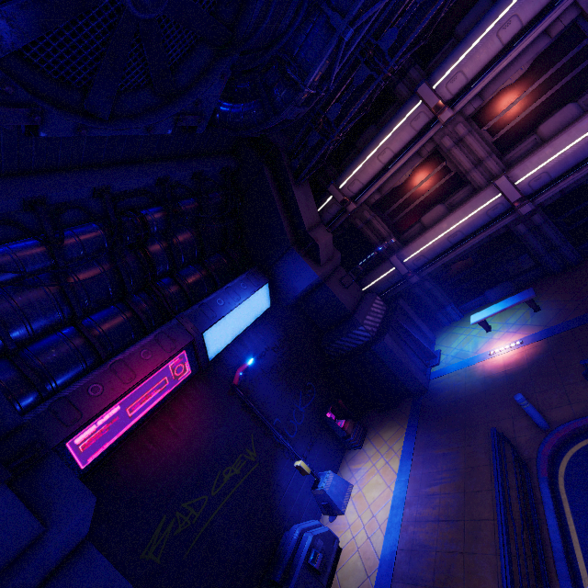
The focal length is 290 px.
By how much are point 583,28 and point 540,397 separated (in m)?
11.7

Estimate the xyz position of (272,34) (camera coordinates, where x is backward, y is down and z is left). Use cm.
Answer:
(-839, -741, 62)

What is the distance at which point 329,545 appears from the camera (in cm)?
863

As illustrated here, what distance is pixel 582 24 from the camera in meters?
9.41

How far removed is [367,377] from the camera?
43.7ft

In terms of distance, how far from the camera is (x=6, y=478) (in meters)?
4.17

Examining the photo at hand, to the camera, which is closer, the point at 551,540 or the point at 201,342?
the point at 551,540

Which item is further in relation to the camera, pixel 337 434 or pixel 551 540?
pixel 337 434

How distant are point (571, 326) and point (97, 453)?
14523 millimetres

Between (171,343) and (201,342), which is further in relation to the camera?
(201,342)

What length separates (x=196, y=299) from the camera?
11695 millimetres

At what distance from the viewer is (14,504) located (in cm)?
423

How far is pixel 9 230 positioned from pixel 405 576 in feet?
40.2

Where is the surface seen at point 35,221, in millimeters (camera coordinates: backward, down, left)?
(-6973, -1710, 6134)

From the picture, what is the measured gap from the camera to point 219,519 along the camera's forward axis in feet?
28.9

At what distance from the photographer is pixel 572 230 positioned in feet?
38.8

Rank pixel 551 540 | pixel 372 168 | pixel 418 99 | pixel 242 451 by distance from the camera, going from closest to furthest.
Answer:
pixel 551 540 → pixel 242 451 → pixel 418 99 → pixel 372 168

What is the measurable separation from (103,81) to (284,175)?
7847 millimetres

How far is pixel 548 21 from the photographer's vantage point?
30.1 feet

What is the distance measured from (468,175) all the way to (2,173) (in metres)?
14.8

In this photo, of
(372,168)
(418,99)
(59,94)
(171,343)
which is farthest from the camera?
(372,168)

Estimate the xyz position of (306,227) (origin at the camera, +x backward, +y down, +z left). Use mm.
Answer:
(-12805, -2901, -540)

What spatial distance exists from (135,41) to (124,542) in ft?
36.1
